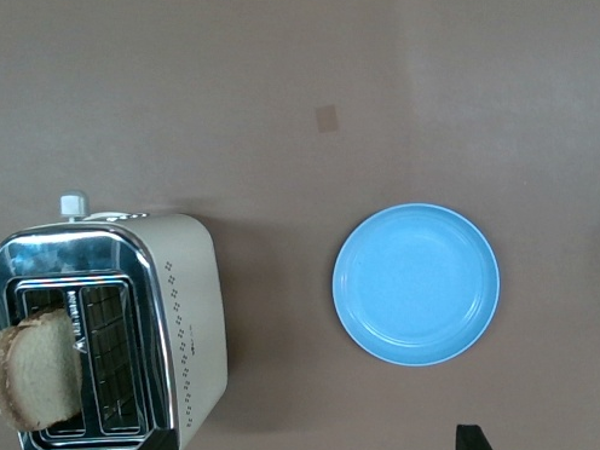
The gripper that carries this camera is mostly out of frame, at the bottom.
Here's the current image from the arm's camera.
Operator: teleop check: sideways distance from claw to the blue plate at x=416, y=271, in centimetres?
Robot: 9.1 centimetres right
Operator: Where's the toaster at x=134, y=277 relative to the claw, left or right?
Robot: Left
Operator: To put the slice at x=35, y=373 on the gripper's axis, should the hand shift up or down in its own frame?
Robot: Down
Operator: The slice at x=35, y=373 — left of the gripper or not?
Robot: Yes
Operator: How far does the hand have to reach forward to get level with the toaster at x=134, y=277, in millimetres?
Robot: 245 millimetres
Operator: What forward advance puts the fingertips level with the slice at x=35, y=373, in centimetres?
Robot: 22.8 centimetres
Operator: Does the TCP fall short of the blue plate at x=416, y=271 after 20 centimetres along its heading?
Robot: Yes
